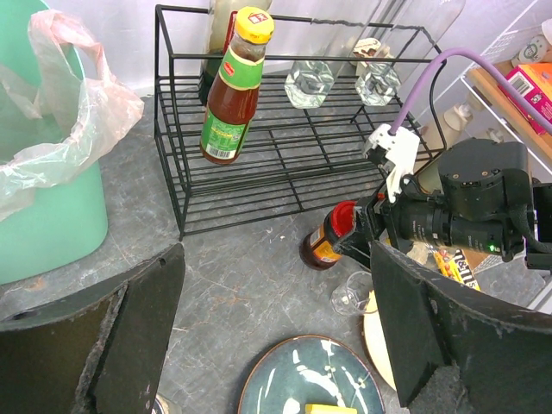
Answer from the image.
<question>To nudge the bottle seen at (233, 98) with the gripper, which way should the gripper head, left or right, from the camera's view?</question>
<answer>Left.</answer>
<question>If the camera pans right, does the green bin seen at (60, 228) leave the frame later or earlier than whatever is at the centre right now?</question>
<answer>Earlier.</answer>
<question>I want to add a text label beside the bottle seen at (233, 98) on its side away from the gripper. Should it go to the right or left of the bottle seen at (233, 98)?</question>
<answer>Left.</answer>
